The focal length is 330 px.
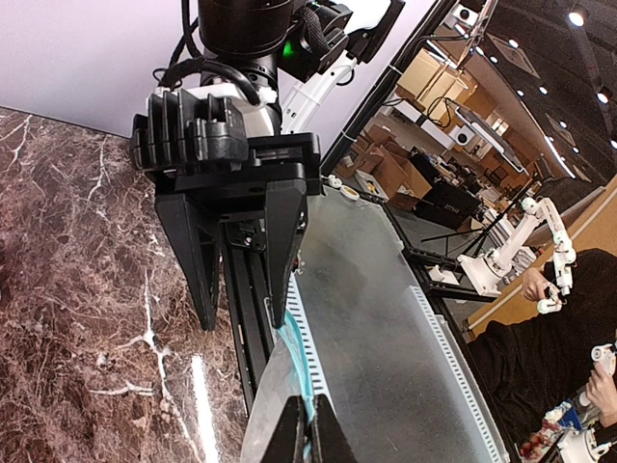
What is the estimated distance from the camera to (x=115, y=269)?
15.05 inches

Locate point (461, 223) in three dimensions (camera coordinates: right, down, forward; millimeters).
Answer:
(2005, -122, 3793)

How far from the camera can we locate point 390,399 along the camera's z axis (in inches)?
18.35

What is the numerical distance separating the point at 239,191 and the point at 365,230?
68.1 centimetres

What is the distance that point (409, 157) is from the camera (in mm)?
3650

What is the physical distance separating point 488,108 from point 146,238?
5679 millimetres

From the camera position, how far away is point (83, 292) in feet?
1.096

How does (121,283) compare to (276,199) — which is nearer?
(276,199)

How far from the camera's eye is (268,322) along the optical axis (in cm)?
46.1

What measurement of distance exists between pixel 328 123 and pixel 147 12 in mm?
478

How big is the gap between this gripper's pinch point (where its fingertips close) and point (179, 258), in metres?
0.111

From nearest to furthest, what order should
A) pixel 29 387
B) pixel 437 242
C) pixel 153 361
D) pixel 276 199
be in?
pixel 276 199
pixel 29 387
pixel 153 361
pixel 437 242

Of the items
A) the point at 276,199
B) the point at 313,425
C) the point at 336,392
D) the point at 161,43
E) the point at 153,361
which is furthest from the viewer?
the point at 161,43

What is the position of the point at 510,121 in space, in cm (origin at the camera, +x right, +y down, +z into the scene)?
(343.5, -182.8, 444.5)

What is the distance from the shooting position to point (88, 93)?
20.55 inches

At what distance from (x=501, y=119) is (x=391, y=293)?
17.453 ft

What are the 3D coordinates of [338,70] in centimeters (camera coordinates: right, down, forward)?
(5.6, -23.5, 44.0)

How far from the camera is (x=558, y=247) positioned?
688 mm

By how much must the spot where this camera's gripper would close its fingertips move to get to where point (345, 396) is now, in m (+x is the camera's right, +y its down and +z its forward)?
(0.062, 0.179, 0.337)

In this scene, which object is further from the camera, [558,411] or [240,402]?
[558,411]

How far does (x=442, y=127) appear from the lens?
2.407 feet

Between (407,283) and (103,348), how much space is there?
65.0 centimetres

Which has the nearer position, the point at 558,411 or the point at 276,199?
the point at 276,199

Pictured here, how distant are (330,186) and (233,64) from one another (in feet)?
2.349

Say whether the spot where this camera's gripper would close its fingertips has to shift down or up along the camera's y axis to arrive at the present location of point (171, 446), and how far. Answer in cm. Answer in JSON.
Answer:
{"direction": "down", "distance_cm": 16.3}

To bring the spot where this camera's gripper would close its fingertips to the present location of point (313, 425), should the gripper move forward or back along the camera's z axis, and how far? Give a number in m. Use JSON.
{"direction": "back", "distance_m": 0.018}

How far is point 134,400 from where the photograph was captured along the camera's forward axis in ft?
0.937
